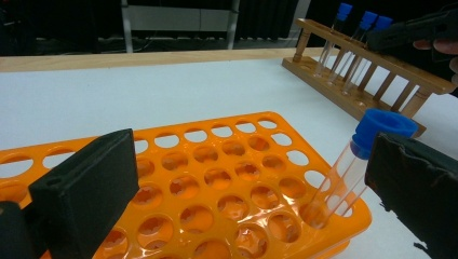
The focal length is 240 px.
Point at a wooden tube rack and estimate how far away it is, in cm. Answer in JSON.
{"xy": [355, 101], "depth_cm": 35.2}
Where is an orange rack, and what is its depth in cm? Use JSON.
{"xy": [231, 169], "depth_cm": 16.1}
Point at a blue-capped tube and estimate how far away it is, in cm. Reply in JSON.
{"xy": [326, 51], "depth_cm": 37.7}
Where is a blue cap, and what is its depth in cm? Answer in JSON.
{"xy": [380, 121], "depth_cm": 9.2}
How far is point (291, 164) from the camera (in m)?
0.175
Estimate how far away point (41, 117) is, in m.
0.242
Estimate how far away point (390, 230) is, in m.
0.200
